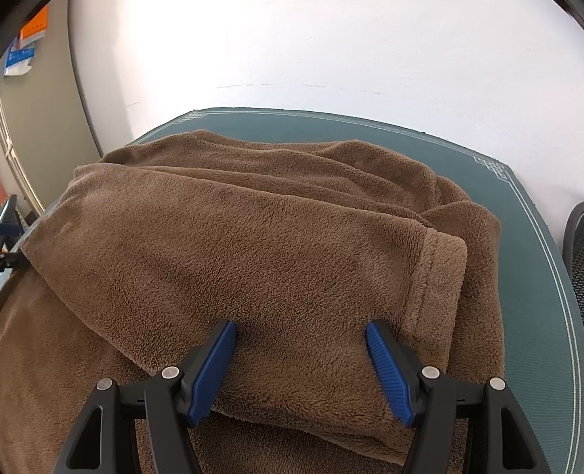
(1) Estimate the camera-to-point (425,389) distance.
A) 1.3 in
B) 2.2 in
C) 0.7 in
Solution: B
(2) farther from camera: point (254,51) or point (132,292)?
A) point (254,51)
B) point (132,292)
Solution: A
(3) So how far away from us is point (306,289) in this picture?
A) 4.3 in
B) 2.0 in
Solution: A
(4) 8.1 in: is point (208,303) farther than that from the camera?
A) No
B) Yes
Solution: A
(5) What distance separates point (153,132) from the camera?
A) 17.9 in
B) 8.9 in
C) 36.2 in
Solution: A
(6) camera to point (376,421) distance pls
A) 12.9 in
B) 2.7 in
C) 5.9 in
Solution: B
